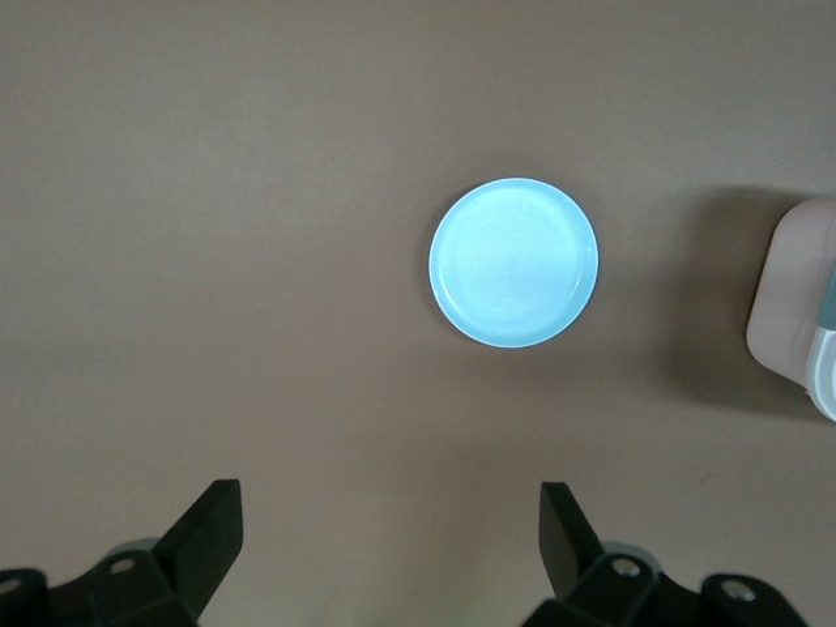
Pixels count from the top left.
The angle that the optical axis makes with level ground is 80°.
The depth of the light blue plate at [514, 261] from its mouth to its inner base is 1.1 centimetres.
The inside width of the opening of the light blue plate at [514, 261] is 17.2 centimetres.
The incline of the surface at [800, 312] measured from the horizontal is 81°.
